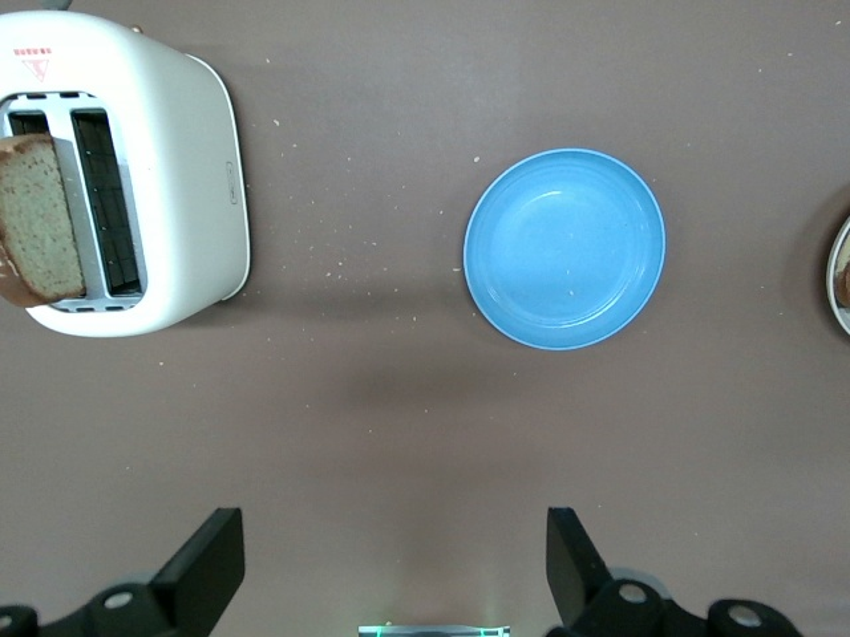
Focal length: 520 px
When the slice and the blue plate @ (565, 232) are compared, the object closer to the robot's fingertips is the slice.
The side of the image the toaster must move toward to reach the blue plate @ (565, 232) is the right.
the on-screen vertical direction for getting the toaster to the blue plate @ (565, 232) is down
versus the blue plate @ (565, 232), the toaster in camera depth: closer
